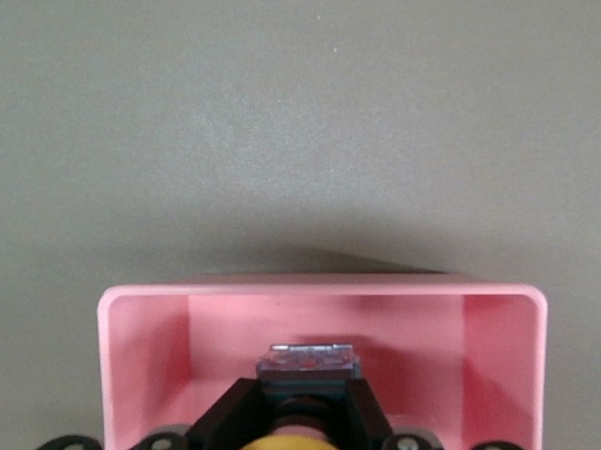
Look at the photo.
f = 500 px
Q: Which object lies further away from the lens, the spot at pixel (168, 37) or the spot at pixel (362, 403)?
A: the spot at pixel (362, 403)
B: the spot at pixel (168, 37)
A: B
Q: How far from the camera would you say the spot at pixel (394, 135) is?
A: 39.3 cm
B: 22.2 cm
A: B
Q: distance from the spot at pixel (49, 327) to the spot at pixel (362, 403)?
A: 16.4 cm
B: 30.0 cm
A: A
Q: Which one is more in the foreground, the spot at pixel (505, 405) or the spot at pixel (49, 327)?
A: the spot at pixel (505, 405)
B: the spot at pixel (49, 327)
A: A
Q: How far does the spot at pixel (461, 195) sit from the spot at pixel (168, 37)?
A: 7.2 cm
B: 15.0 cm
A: B
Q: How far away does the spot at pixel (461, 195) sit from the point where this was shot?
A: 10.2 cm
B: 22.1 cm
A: B
